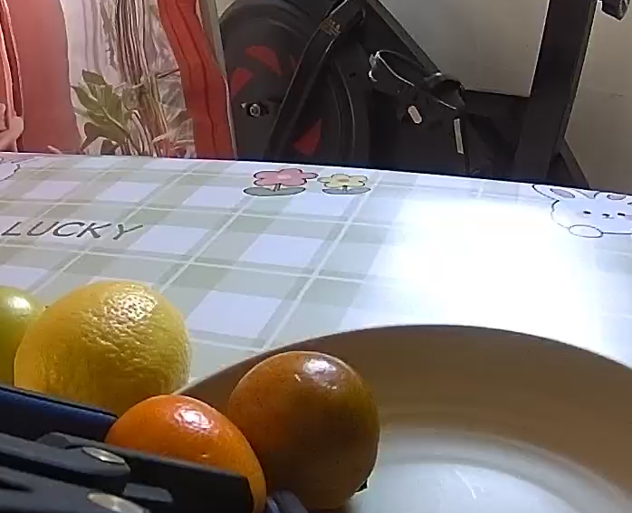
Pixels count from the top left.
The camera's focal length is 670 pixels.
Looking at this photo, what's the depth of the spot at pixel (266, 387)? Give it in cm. 17.0 cm
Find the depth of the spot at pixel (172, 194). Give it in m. 0.420 m
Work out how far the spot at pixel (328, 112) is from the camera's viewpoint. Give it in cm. 121.0 cm
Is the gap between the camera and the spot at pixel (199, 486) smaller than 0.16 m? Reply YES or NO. YES
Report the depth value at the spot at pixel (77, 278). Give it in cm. 32.4 cm
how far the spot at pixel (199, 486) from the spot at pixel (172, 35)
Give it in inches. 43.7 in
